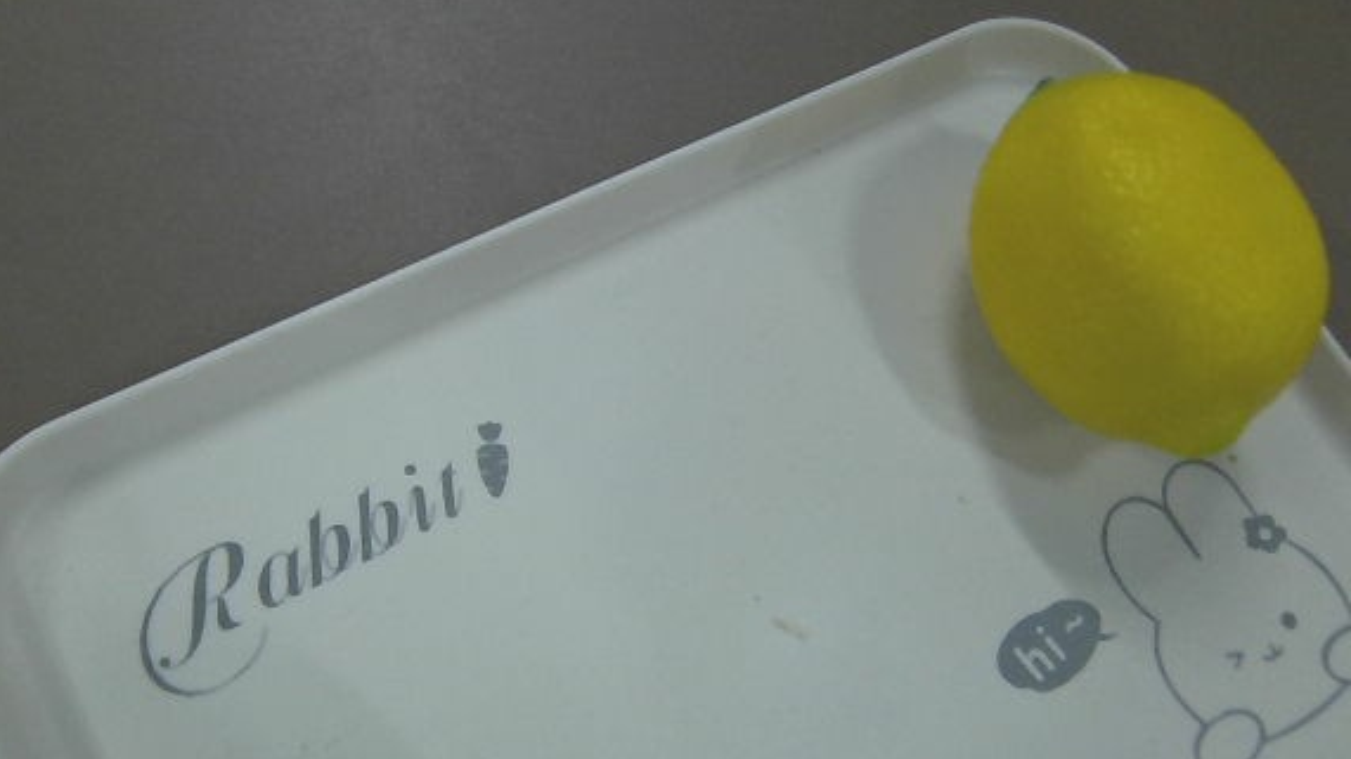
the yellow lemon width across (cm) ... 7.8
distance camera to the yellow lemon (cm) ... 21.2
